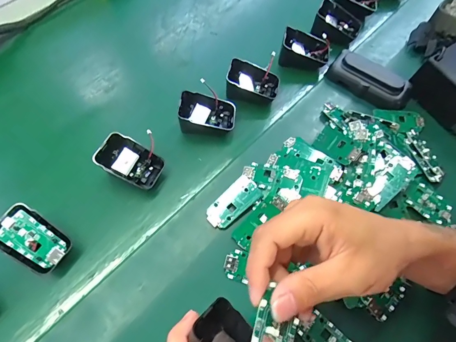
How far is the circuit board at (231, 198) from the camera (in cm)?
34.7
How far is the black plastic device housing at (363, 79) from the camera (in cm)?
42.5
